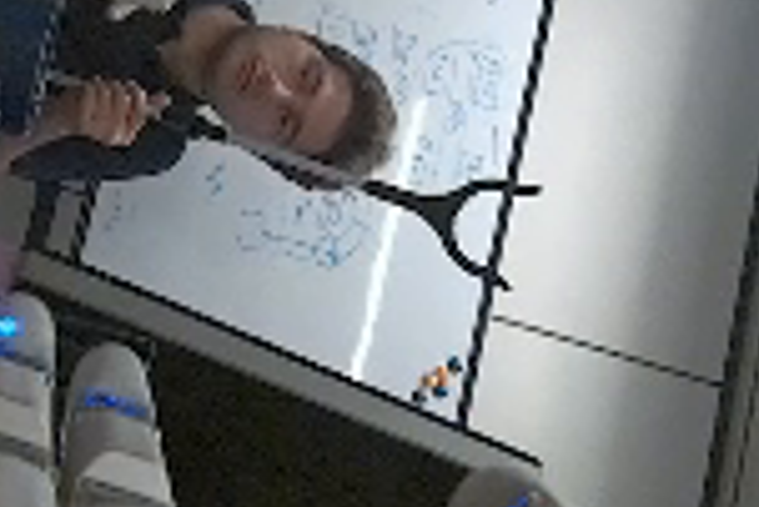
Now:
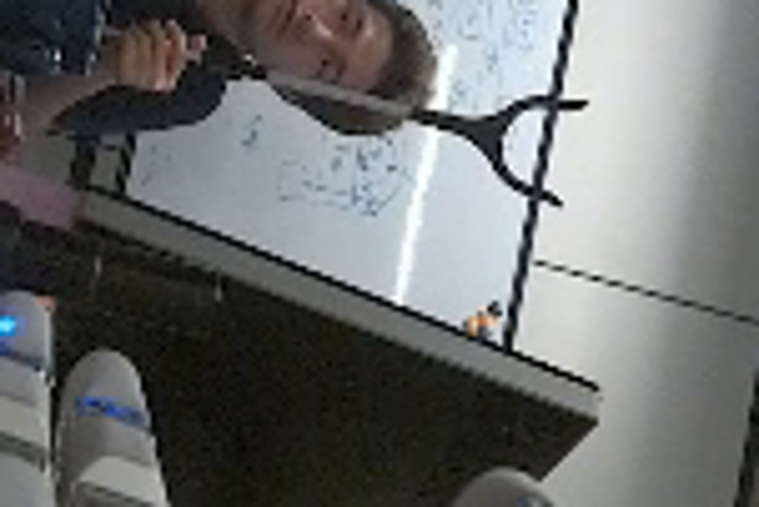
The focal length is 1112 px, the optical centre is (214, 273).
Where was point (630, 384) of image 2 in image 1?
[587, 448]
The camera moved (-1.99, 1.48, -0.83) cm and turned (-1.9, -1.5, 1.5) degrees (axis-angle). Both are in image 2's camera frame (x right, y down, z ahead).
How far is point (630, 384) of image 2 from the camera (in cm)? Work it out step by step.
In image 1: (587, 448)
Lens distortion: small, but non-square pixels can throw off triangulation
Depth ≈ 242.3 cm
